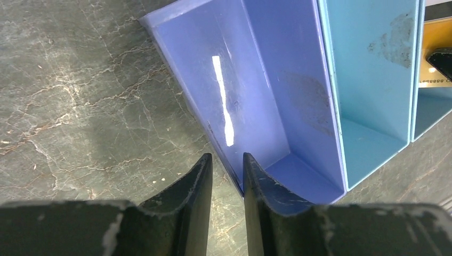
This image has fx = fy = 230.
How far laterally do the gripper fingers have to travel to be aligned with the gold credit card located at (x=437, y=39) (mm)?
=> 159 millimetres right
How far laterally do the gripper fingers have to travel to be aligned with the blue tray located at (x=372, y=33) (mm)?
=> 107 millimetres right
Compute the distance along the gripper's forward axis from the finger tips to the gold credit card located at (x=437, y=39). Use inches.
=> 3.1 inches
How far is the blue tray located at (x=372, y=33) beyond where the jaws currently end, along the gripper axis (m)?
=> 0.078 metres
